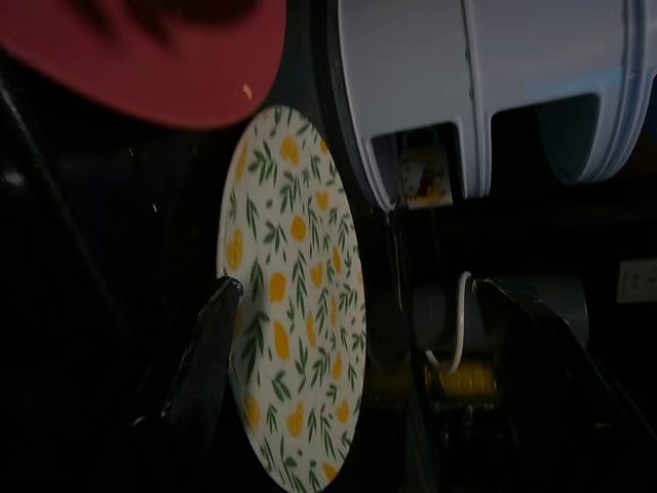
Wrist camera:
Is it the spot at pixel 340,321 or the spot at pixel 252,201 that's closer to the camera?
The spot at pixel 252,201
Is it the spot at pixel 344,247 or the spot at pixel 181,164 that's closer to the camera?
The spot at pixel 181,164
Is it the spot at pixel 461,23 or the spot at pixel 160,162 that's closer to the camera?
The spot at pixel 160,162
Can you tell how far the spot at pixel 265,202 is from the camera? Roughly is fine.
~19 cm
